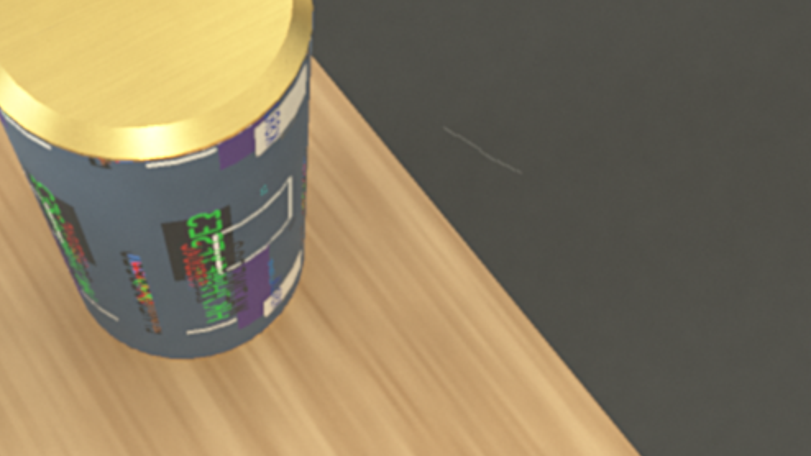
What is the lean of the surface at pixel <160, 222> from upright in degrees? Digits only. 0
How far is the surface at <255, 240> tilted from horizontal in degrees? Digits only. 90
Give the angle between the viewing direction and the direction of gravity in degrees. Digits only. 26
